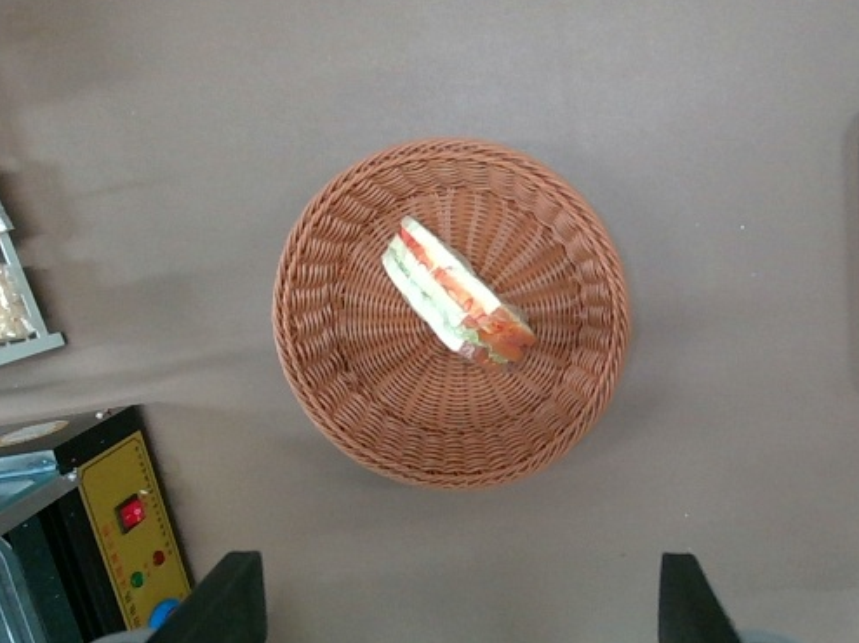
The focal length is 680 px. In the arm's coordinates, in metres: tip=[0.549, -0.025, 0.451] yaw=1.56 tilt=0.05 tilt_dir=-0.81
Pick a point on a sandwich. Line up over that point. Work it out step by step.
Sandwich: pixel (456, 291)
Where the gripper would land: (515, 324)
Error right in the picture: about -0.042 m
Error up in the picture: about 0.027 m
Picture right, in the arm's axes = (cos(yaw), sin(yaw)) = (cos(1.56), sin(1.56)) = (0.011, 1.000)
Picture up, in the arm's axes = (-sin(yaw), cos(yaw)) = (-1.000, 0.011)
Move = error right * picture right + error up * picture up = -0.042 * (0.011, 1.000) + 0.027 * (-1.000, 0.011) = (-0.027, -0.042) m
Target = tip + move = (0.549, -0.025) + (-0.027, -0.042) = (0.522, -0.067) m
Length of the move = sqrt((-0.027)^2 + (-0.042)^2) = 0.050 m
Lined up already (within 0.02 m)? 0.050 >= 0.02, so no
